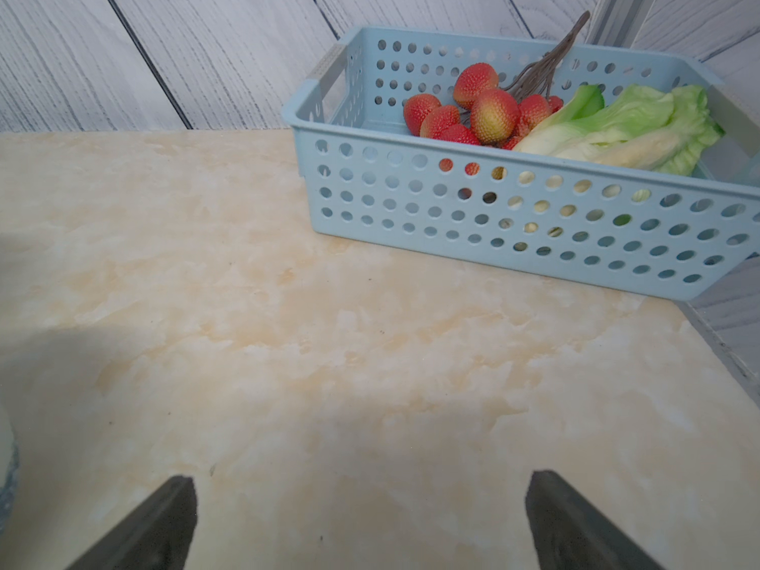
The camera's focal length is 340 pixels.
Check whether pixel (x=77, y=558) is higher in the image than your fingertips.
No.
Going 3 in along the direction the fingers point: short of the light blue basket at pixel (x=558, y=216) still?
Yes.
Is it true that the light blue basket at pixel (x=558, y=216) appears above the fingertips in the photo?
Yes.
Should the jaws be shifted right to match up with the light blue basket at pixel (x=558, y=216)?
Yes.
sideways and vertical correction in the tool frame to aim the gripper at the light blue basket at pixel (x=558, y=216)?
Right by 4.5 in, up by 1.2 in.
